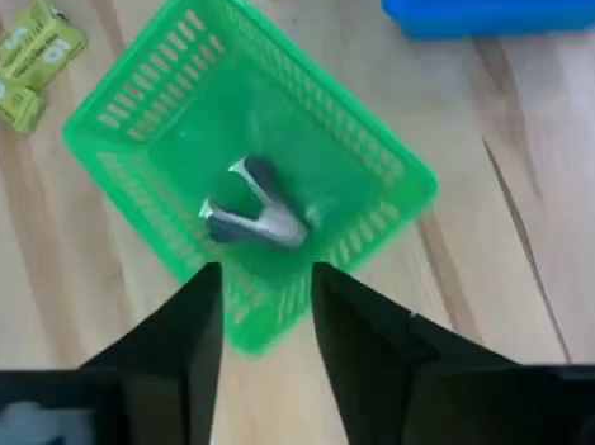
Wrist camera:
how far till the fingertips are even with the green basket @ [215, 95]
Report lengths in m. 0.16 meters
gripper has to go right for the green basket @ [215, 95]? Nope
